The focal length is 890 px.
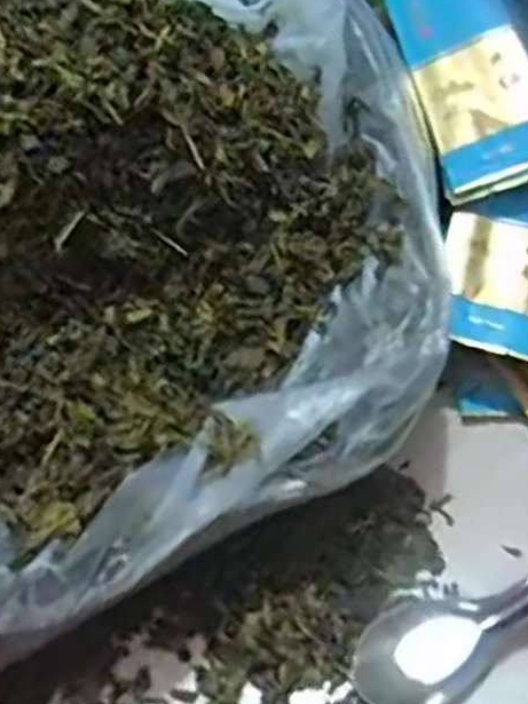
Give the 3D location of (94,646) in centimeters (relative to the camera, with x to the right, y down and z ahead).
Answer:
(-6.8, 12.0, 39.1)

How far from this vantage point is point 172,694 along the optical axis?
0.38 m

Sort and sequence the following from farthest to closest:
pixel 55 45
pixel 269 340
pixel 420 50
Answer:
pixel 420 50, pixel 269 340, pixel 55 45

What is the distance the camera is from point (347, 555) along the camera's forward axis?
393mm

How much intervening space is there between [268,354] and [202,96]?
0.348 ft

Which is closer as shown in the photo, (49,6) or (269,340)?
(49,6)

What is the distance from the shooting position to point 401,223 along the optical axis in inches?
14.54

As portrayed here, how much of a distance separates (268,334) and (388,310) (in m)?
0.05

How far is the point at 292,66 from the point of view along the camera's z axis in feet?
1.25

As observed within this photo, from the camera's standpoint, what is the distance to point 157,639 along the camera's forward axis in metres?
0.39

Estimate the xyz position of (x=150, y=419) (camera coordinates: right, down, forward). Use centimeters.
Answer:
(-4.0, 2.4, 33.4)

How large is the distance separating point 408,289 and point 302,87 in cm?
9.7

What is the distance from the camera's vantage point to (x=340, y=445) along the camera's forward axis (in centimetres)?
32.9

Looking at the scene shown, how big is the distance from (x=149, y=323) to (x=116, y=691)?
0.491 feet

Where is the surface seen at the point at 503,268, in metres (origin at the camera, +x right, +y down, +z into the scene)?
(0.114, -0.039, 0.410)

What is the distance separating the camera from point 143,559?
319 millimetres

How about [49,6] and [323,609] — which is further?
[323,609]

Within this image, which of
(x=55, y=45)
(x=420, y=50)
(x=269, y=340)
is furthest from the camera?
(x=420, y=50)

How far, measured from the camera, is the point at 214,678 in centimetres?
38.1

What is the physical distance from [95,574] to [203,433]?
0.06 meters

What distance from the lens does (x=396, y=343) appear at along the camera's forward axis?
352 mm

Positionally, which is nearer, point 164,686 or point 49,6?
point 49,6

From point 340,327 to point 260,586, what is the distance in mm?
114
